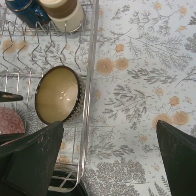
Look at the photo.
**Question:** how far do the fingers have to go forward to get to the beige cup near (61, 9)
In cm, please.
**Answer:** around 26.0 centimetres

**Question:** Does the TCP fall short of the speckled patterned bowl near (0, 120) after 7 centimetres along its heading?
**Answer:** yes

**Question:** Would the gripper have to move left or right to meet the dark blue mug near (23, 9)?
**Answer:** left

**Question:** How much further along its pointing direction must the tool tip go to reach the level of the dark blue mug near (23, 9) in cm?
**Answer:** around 28.0 centimetres

